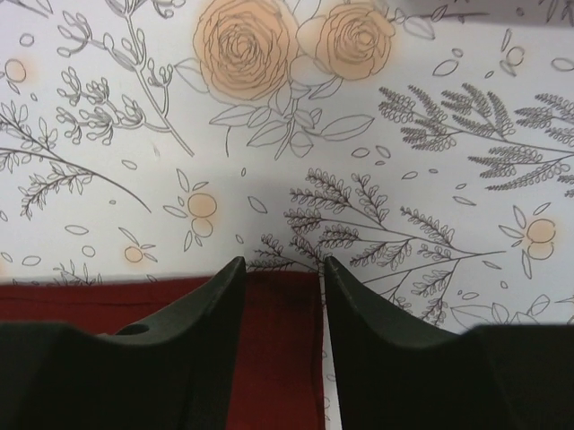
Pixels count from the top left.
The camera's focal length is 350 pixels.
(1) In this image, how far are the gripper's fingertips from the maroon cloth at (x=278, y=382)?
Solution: 65 millimeters.
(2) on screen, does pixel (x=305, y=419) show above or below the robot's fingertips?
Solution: Below.
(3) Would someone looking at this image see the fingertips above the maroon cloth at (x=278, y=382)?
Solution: Yes.
